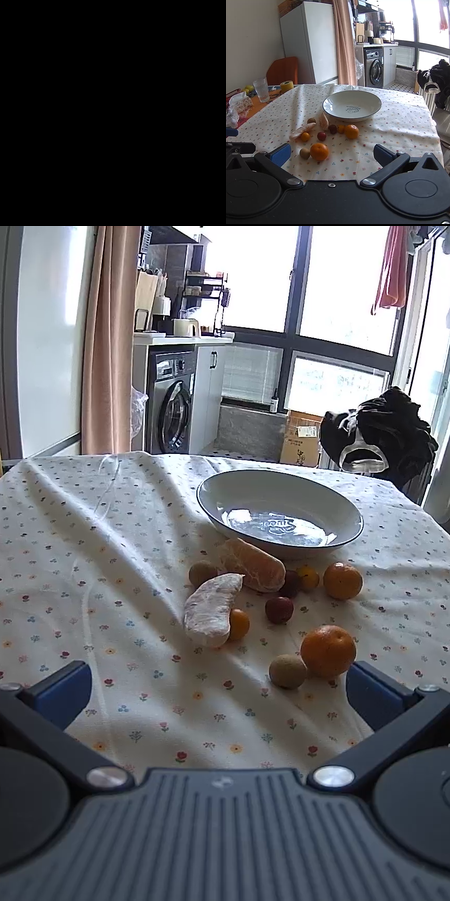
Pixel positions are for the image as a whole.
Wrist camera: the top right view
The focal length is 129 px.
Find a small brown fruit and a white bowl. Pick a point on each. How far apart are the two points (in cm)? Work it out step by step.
Small brown fruit: pixel (304, 153), depth ≈ 29.5 cm
White bowl: pixel (352, 106), depth ≈ 48.4 cm
Offset in the image plane ≈ 18.9 cm
Depth offset = 48.4 − 29.5 = 18.9 cm
Total distance = √(offset in the image plane² + depth offset²) = √(18.9² + 18.9²) = 26.7 cm
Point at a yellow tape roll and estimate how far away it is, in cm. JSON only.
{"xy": [287, 86], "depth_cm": 71.3}
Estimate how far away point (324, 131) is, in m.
0.382
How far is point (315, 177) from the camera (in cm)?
25.3
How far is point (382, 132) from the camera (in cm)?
34.8
